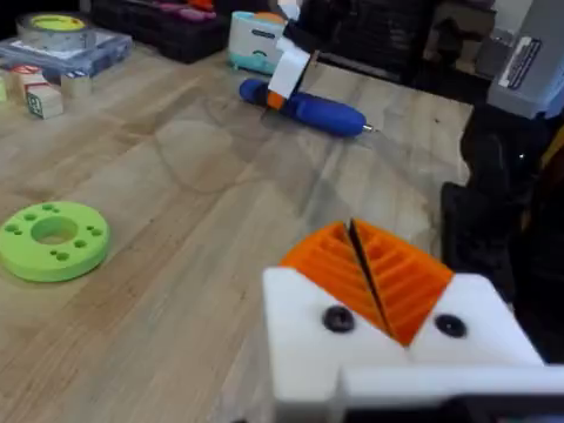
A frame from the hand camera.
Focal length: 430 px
Operator: is point column 67, row 243 closer than 10 centimetres to the camera
A) Yes
B) No
Robot: B) No
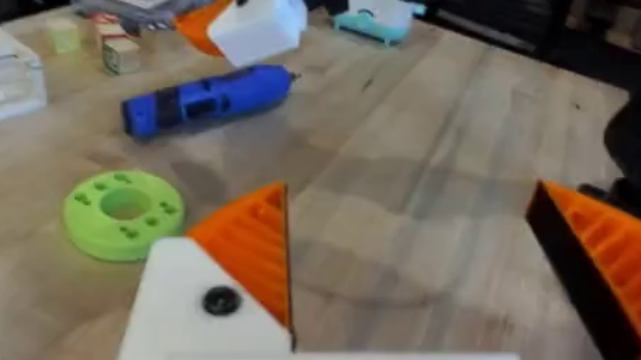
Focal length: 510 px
Operator: is point column 362, row 260 closer than 90 centimetres to the camera
A) Yes
B) No
Robot: A) Yes
